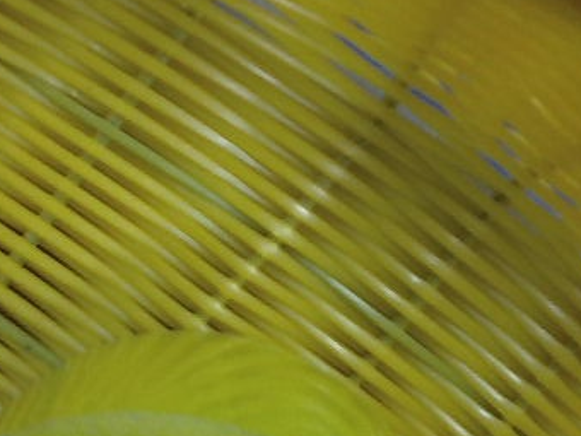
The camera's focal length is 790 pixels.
Q: depth check: pixel column 460, row 31 vs pixel column 428, row 257, which is farther
A: pixel column 428, row 257
Q: how far is pixel column 428, row 257 from pixel column 523, row 308 in real life
In meters, please. Number only.
A: 0.023
Q: Quick one: depth of pixel column 523, row 308? In meters, please. Number only.
A: 0.166
Q: What's the distance from my viewpoint to pixel column 158, row 209? In meters, please. Number only.
A: 0.168
Q: If I'm looking through this camera, how far away is pixel column 122, row 173? In meters, please. Number only.
A: 0.167
Q: What's the camera's distance to pixel column 561, row 245? In meters, please. Number only.
A: 0.161
